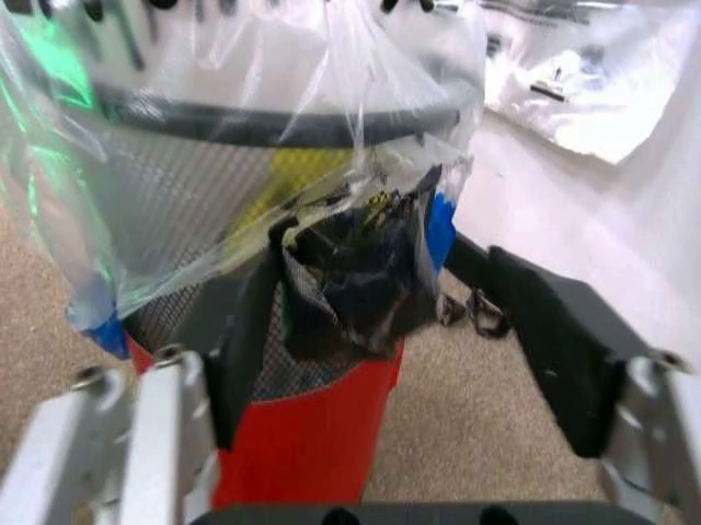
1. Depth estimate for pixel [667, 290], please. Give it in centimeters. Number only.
34.6
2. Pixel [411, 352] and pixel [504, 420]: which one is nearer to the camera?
pixel [504, 420]
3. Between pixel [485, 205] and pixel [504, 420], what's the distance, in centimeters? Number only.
22.0
